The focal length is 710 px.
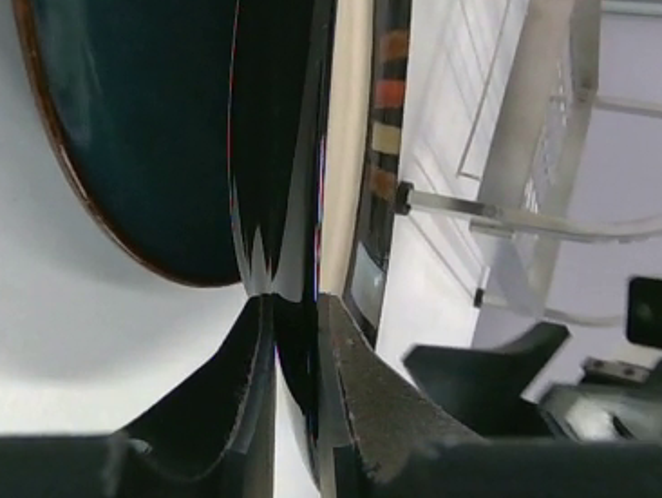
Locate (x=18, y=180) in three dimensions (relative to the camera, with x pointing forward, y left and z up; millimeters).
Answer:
(179, 80, 18)

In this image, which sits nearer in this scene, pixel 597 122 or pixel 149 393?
pixel 149 393

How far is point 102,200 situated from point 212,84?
72 millimetres

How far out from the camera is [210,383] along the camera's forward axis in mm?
94

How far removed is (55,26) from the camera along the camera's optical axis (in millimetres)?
166

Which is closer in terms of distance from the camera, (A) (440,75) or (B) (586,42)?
(A) (440,75)

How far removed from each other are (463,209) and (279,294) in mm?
342

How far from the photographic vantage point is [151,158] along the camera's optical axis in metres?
0.211

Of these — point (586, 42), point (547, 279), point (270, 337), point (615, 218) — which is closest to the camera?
point (270, 337)

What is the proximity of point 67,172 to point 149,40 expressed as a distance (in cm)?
6.3

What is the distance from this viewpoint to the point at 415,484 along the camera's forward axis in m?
0.035

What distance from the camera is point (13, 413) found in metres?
0.197

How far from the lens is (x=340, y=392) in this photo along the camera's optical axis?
0.091m

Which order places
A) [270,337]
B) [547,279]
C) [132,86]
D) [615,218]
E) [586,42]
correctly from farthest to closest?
[615,218], [547,279], [586,42], [132,86], [270,337]

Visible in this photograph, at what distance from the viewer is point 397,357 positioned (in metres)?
0.568

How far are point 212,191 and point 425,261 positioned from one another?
14.53 inches

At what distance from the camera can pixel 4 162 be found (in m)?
0.174

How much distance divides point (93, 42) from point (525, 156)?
34.4 cm

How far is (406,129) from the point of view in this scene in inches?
18.19

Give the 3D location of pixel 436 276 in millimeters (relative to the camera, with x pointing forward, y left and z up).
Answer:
(631, -93, -24)

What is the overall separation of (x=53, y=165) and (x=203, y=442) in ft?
0.452

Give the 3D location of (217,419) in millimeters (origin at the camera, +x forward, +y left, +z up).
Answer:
(82, 13, -20)

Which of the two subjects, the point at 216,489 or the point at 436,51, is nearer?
the point at 216,489
